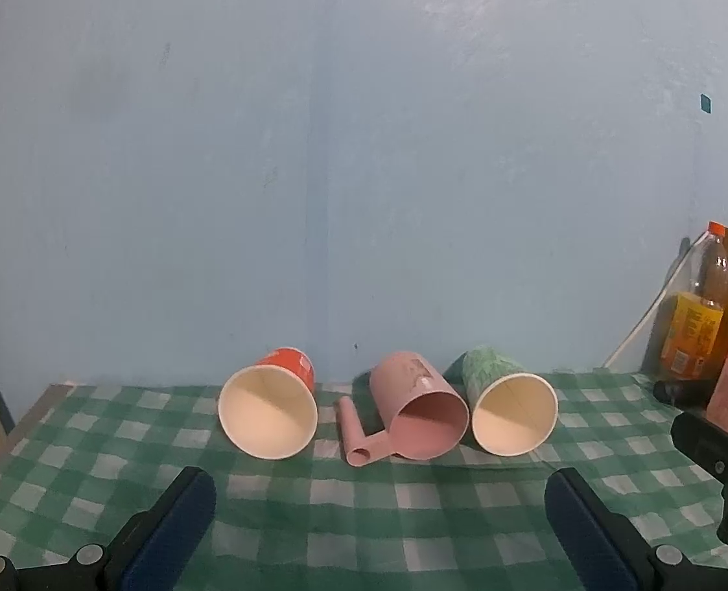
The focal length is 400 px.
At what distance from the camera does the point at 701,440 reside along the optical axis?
113 millimetres

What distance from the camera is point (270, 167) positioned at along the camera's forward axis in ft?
1.276

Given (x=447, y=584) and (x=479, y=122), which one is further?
(x=479, y=122)

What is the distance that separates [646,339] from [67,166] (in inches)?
33.08

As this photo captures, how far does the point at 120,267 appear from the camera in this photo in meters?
0.393

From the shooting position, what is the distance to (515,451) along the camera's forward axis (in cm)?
35.0

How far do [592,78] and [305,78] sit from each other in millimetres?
350

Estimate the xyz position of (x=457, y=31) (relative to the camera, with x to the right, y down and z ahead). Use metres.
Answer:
(0.098, -0.298, 0.363)

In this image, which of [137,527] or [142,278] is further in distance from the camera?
[142,278]

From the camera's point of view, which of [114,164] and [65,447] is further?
[114,164]

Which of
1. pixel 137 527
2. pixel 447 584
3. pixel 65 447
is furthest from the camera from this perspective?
pixel 65 447

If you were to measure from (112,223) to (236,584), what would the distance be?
0.381m

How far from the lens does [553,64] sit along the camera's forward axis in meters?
0.383

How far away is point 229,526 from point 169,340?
0.248m

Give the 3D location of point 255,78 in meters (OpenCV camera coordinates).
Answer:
(-0.111, -0.227, 0.357)

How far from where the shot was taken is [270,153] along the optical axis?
385 millimetres

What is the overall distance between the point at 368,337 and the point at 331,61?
0.311 m

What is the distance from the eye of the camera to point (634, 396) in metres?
0.457

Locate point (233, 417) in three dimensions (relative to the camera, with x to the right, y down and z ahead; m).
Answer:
(-0.119, 0.107, 0.334)

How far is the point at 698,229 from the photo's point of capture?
0.477 m

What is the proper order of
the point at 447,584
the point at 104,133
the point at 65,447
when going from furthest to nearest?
1. the point at 104,133
2. the point at 65,447
3. the point at 447,584

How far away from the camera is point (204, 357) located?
0.435 m

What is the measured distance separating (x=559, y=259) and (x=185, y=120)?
0.464 meters
